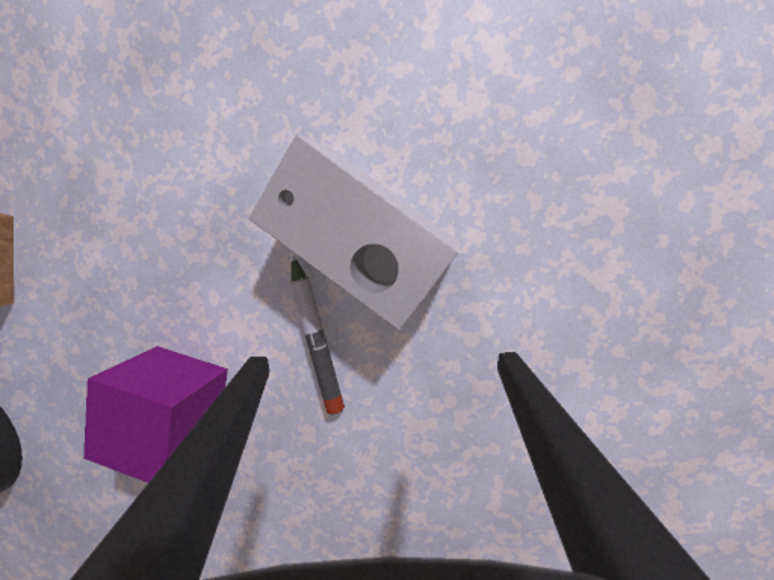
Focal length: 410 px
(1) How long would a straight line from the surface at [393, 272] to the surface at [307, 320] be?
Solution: about 6cm
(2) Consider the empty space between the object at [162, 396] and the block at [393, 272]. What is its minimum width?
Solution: about 10cm
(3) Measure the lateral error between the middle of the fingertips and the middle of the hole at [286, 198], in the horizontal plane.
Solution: about 7cm
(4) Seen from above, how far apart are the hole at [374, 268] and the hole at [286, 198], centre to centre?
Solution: about 5cm
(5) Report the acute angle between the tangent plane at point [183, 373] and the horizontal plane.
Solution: about 90 deg
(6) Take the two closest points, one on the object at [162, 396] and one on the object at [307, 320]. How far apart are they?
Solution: about 6cm
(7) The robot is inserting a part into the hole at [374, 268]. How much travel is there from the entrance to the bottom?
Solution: about 2cm
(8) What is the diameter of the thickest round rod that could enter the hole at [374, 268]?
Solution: about 2cm
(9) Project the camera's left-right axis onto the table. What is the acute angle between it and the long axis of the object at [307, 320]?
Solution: about 76 deg
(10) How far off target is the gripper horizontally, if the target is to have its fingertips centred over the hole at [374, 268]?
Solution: about 2cm
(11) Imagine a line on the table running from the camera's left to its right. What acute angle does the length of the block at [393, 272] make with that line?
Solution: about 35 deg
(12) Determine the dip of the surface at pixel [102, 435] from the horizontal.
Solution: about 0 deg
